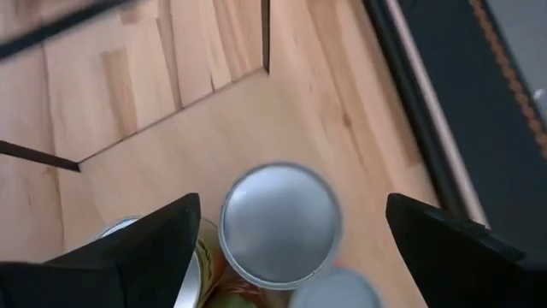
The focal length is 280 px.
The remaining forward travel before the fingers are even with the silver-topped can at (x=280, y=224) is 0.04 meters.
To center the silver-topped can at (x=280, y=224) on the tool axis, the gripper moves 0.01 meters left and 0.04 meters down.
